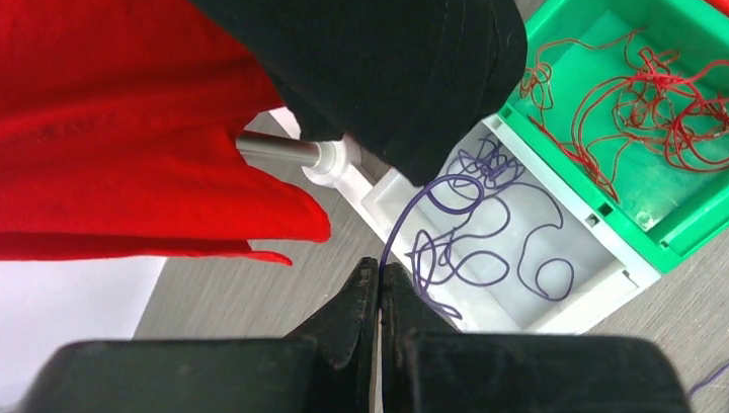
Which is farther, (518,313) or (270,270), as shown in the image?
(270,270)

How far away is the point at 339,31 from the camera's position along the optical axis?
11.0cm

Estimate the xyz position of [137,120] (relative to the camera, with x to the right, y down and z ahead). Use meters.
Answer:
(-0.119, -0.045, 0.236)

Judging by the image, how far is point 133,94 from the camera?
0.760 feet

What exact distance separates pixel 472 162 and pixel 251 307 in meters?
0.31

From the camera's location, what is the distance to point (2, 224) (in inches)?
7.39

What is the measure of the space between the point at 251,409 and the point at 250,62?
30.9cm

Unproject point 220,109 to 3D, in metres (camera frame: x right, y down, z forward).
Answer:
(-0.094, -0.063, 0.291)

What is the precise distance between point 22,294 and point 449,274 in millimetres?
460

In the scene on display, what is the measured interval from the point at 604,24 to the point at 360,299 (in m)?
0.32

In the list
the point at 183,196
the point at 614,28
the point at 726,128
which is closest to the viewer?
the point at 183,196

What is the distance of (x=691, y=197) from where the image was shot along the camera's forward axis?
0.947 feet

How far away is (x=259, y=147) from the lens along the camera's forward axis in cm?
34.3

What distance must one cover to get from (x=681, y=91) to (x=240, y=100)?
292mm

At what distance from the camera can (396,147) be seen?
0.444 ft

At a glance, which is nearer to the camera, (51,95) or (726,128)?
(51,95)

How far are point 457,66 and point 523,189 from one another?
0.839 ft

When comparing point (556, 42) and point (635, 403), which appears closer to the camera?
point (635, 403)

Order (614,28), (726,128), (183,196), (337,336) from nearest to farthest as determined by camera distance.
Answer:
(337,336)
(183,196)
(726,128)
(614,28)

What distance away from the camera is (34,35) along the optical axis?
183mm

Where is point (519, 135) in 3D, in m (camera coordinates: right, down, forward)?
(0.102, -0.047, 0.284)

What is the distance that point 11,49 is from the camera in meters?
0.18

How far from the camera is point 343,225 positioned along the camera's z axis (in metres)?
0.45
